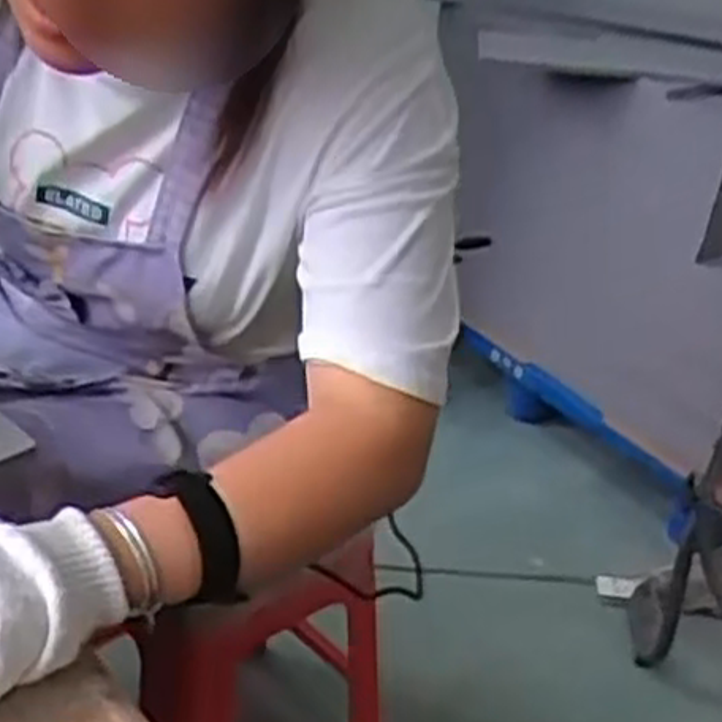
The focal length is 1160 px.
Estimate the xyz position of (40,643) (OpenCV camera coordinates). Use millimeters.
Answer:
(-153, 135, 536)

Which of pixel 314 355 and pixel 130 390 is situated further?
pixel 130 390

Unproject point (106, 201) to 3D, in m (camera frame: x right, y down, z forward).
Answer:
(-0.176, -0.110, 0.801)

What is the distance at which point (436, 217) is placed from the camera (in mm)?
702

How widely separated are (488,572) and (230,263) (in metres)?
1.41

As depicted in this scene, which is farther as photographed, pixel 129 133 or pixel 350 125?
pixel 129 133

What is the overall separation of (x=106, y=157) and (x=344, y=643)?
0.86m

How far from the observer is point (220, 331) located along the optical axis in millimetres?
857

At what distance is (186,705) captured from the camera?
1.46 metres

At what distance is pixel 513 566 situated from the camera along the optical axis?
212.2 centimetres

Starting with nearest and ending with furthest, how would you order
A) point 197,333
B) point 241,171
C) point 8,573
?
point 8,573 < point 241,171 < point 197,333

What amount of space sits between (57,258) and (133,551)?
1.023ft

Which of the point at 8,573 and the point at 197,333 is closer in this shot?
the point at 8,573

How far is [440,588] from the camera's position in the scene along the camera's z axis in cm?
199.3

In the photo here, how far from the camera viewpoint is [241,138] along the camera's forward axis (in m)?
0.78

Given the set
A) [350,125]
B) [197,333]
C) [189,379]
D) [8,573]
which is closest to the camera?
[8,573]

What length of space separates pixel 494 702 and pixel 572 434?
913 mm

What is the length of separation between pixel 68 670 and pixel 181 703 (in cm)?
93.9

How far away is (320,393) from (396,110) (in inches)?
6.70

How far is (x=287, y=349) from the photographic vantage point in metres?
0.96

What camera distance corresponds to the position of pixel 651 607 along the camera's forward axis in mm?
1865

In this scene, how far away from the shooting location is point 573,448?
248.2cm

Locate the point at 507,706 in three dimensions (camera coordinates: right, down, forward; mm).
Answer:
(220, 519, 1723)
